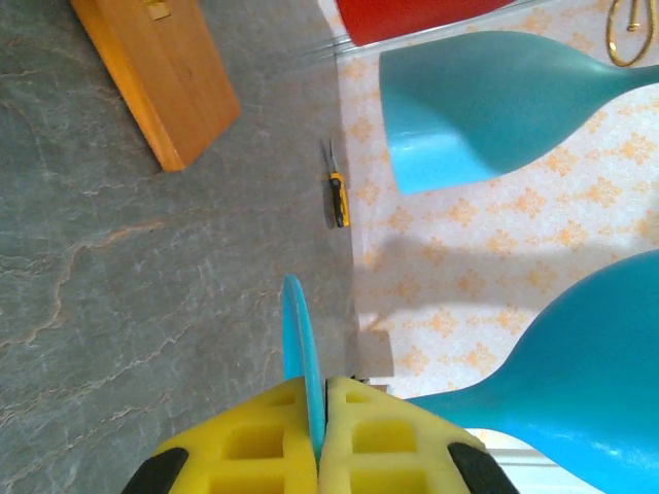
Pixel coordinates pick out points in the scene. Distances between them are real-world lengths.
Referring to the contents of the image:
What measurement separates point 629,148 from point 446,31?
0.42 m

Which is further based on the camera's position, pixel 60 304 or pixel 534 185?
pixel 534 185

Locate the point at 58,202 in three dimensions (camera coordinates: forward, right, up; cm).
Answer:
(22.0, -14.6, 2.5)

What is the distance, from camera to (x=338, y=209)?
0.72 meters

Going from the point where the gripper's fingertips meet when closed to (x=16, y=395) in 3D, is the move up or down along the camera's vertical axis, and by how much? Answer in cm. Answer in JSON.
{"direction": "down", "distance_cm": 3.5}

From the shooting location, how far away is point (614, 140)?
2.398 feet

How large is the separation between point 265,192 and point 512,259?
1.725 ft

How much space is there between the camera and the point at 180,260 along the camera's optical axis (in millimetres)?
313

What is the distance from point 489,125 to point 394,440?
162 millimetres

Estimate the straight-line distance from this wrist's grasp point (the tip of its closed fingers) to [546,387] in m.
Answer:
0.06

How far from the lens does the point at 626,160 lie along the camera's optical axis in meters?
0.72

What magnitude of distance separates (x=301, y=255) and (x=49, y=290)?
1.174ft

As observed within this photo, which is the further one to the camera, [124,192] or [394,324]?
[394,324]

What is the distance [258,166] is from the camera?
460 mm

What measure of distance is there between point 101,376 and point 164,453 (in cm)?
20.5

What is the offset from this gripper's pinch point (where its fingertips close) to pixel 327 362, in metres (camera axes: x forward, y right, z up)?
(0.508, 0.004, -0.136)

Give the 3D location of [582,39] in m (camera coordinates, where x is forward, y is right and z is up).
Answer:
(0.764, 0.491, 0.397)

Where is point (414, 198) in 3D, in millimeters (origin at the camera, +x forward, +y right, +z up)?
(838, 186, 103)

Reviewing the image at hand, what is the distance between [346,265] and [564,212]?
0.42 meters

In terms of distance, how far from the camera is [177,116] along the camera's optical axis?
296mm

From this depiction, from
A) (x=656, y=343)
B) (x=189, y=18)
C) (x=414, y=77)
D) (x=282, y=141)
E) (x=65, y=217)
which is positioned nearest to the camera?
(x=656, y=343)

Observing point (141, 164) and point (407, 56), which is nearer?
point (407, 56)

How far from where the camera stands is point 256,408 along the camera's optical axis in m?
0.08

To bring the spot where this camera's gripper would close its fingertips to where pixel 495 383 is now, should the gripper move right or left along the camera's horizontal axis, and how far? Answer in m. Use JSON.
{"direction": "right", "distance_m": 0.045}

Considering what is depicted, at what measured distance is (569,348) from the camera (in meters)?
0.10

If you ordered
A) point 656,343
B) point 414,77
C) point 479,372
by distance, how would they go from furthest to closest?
point 479,372 > point 414,77 > point 656,343

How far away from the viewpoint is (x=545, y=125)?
0.19m
